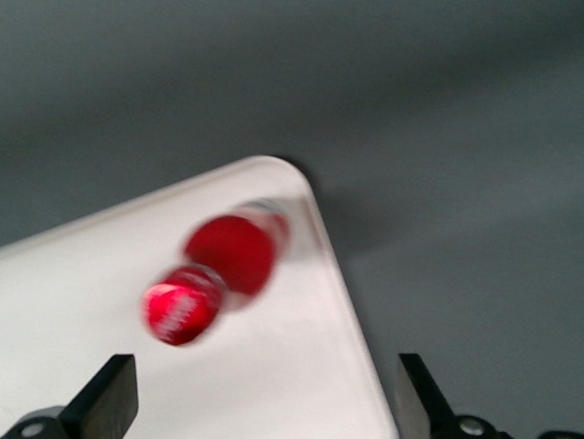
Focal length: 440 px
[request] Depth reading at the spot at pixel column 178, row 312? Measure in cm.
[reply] 17.3 cm
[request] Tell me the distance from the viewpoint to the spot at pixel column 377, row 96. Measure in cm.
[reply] 31.9 cm
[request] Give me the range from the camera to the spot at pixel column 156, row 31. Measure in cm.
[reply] 32.1 cm
